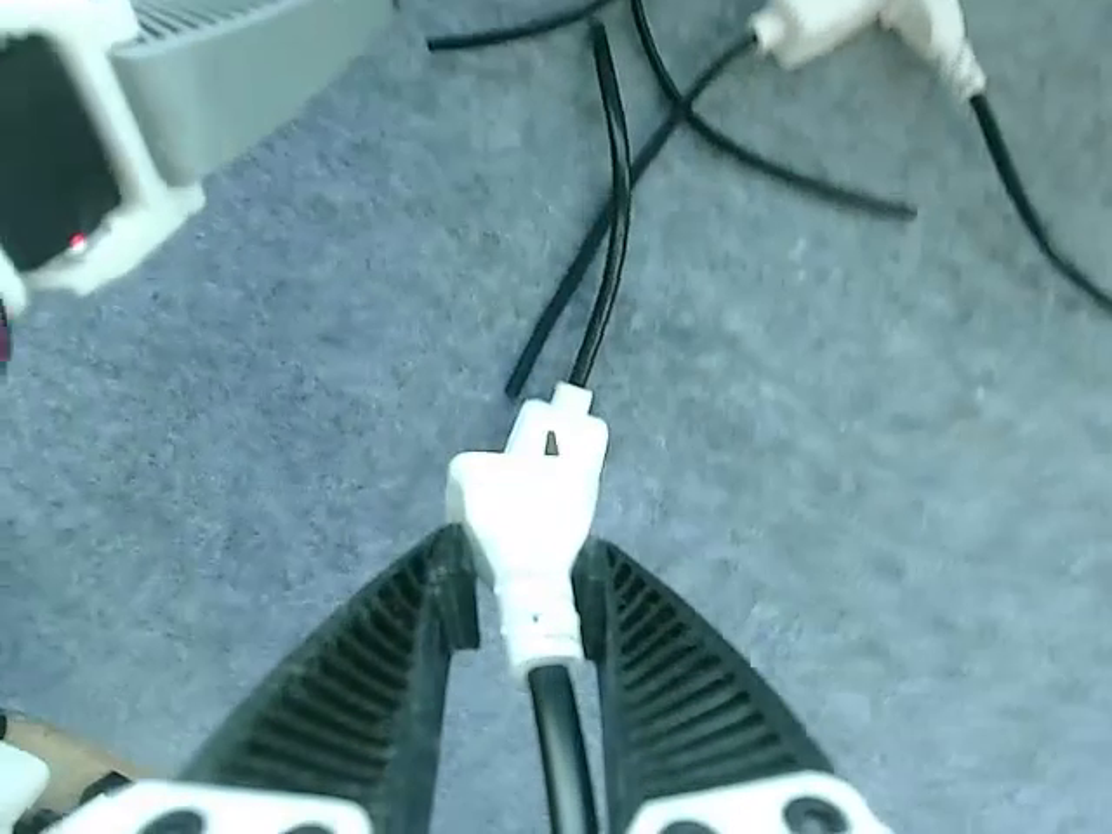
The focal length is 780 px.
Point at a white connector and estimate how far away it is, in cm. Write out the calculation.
Position in the image: (523, 503)
Opposite edges: (448, 520), (588, 536)
Size in the image = sqrt((588 - 448)^2 + (536 - 520)^2) = 141 px
Actual size ≈ 2.5 cm
Depth = focal length * actual size / size in the image = 780 * 2.5 / 141 = 13.8 cm
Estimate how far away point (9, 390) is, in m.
0.252
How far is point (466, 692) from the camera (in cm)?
25.2
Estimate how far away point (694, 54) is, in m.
0.244
